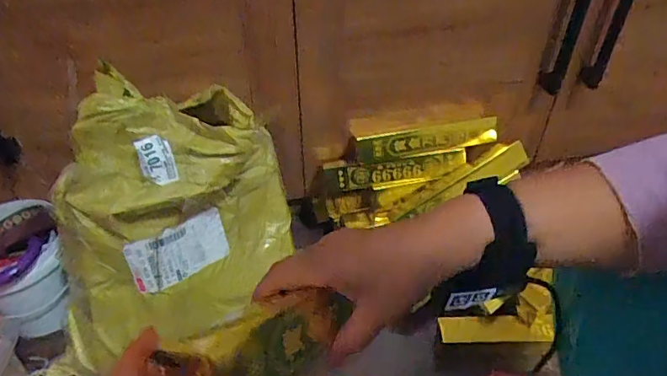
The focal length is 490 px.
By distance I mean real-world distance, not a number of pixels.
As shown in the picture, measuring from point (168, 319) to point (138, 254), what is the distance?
0.336ft

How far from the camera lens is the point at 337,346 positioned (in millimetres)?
340

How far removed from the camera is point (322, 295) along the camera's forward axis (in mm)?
331

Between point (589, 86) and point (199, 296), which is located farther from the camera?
point (589, 86)

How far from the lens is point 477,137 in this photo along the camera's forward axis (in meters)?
0.87

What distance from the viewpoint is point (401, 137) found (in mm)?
803

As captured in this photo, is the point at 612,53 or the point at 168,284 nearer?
the point at 168,284

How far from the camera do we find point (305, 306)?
1.092 feet

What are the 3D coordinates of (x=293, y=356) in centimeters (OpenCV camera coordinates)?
(-2.4, 10.2, 29.9)

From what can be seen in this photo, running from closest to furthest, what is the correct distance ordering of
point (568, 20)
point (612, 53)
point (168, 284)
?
point (168, 284), point (568, 20), point (612, 53)

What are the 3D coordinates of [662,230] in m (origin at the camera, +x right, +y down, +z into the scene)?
(0.207, 0.027, 0.310)

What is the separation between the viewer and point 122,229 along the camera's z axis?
0.57 meters

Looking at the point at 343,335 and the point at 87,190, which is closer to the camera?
the point at 343,335

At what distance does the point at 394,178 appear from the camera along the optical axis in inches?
32.51

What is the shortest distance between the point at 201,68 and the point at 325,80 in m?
0.20

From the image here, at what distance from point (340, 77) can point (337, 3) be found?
0.376 ft

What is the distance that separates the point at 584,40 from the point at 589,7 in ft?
0.20

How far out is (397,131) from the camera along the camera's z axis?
0.80 meters

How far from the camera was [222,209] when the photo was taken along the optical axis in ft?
2.16

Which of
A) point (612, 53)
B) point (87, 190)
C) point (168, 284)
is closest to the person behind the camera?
point (87, 190)

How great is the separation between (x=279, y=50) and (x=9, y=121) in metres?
0.39

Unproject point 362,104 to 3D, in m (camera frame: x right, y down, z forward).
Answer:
(0.050, -0.145, 0.854)

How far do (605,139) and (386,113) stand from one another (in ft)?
1.53
